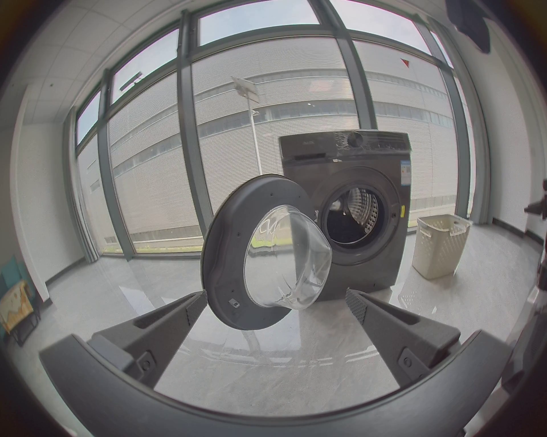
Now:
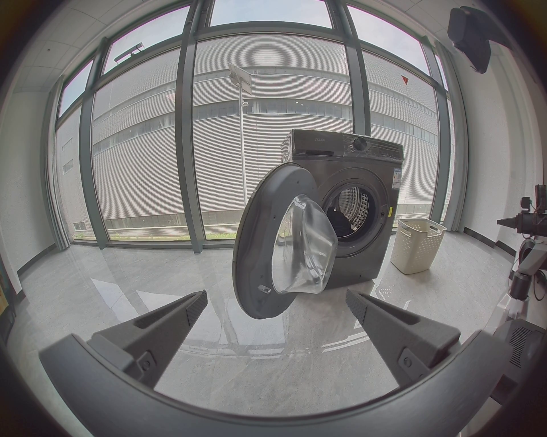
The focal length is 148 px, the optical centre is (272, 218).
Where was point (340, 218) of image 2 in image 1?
[347, 222]
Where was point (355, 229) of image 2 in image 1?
[367, 232]
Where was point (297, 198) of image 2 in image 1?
[274, 210]
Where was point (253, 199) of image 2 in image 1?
[216, 218]
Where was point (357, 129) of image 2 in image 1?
[363, 124]
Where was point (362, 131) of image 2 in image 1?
[368, 125]
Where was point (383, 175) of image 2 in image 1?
[388, 170]
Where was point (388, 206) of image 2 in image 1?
[399, 205]
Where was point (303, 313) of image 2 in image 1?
[309, 324]
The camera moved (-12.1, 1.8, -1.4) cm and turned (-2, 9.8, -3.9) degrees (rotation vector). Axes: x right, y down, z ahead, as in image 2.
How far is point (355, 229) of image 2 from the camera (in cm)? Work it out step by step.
Same point in image 1: (367, 232)
Lens distortion: too large to triangulate
Depth by eye ≈ 78.5 cm
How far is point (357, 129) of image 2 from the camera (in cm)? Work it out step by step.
Same point in image 1: (363, 124)
Lens distortion: too large to triangulate
Depth by eye ≈ 105.1 cm
